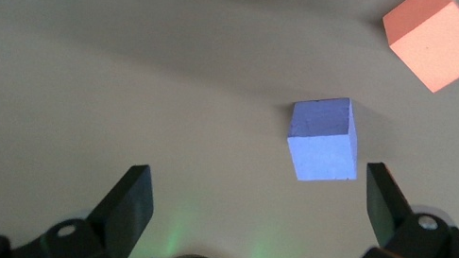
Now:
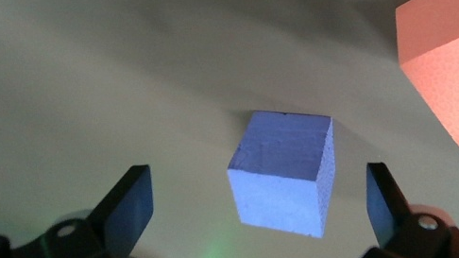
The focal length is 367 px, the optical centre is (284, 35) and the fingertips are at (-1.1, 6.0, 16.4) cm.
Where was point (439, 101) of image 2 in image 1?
[415, 64]
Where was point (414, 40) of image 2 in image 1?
[395, 31]
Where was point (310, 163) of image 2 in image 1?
[342, 125]
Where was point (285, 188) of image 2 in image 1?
[328, 144]
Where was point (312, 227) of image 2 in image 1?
[348, 172]
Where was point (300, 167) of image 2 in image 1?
[336, 128]
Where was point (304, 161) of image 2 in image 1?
[338, 125]
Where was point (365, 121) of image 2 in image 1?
[373, 96]
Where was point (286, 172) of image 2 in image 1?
[327, 132]
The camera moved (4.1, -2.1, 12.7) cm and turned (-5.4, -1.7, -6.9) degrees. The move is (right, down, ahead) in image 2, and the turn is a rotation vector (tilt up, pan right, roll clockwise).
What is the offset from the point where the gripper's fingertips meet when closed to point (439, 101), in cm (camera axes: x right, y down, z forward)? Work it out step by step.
Same point in image 1: (415, 64)
Lens distortion: small
With the camera's turn undone = (415, 64) rotated by (5.4, 1.7, 6.9) degrees = (424, 46)
Shift in y = 46 - 101 = -55 px
Pixels from centre = 46 - 35 = 11 px
Depth = (focal length * move down - pixels from centre * move ahead) / shift = (367 * (-2.1) - 11 * 12.7) / (-55) = (-770.7 - 139.7) / (-55) = -910.4 / (-55) = 16.6 cm
Right of the camera = (x - centre x) * depth / focal length = (439 - 284) * 16.6 / 367 = 7.0 cm
Down from the camera = (y - centre y) * depth / focal length = (101 - 35) * 16.6 / 367 = 3.0 cm
From the fingertips = (right, down, depth) - fingertips = (7.0, 3.0, 16.6) - (-1.1, 6.0, 16.4) = (8.1, -3.0, 0.2) cm
Between the fingers? no
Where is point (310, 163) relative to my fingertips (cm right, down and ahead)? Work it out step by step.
Same point in image 1: (342, 125)
Lens distortion: small
With the camera's turn undone = (342, 125) rotated by (5.4, 1.7, 6.9) degrees = (343, 96)
Shift in y = 96 - 163 = -67 px
Pixels from centre = 96 - 35 = 61 px
Depth = (focal length * move down - pixels from centre * move ahead) / shift = (367 * (-2.1) - 61 * 12.7) / (-67) = (-770.7 - 774.7) / (-67) = -1545.4 / (-67) = 23.1 cm
Right of the camera = (x - centre x) * depth / focal length = (310 - 284) * 23.1 / 367 = 1.6 cm
Down from the camera = (y - centre y) * depth / focal length = (163 - 35) * 23.1 / 367 = 8.1 cm
From the fingertips = (right, down, depth) - fingertips = (1.6, 8.1, 23.1) - (-1.1, 6.0, 16.4) = (2.7, 2.1, 6.7) cm
Between the fingers? no
